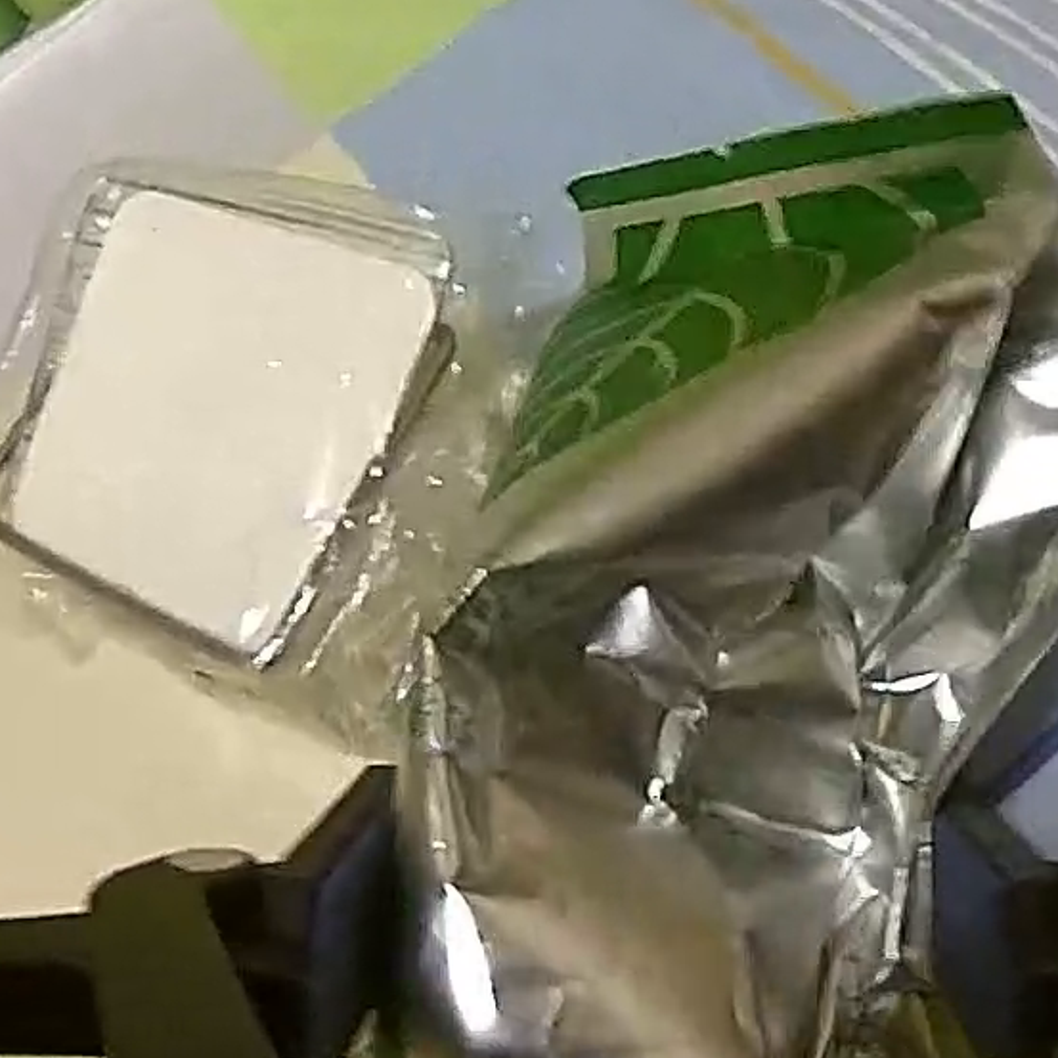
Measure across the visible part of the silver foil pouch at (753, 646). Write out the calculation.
Actual span ≈ 5.0 cm
Edges: (481, 574), (997, 711)
Span in pixels = sqrt((997 - 481)^2 + (711 - 574)^2) = 534 px
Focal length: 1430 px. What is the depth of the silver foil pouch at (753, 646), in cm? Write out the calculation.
Depth = focal length * actual span / span in pixels = 1430 * 5.0 / 534 = 13.4 cm
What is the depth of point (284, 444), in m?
0.18
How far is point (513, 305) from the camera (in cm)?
22.4
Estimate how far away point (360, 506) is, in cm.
17.6
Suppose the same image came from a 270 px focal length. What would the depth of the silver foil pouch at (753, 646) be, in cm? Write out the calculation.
Depth = focal length * actual span / span in pixels = 270 * 5.0 / 534 = 2.5 cm
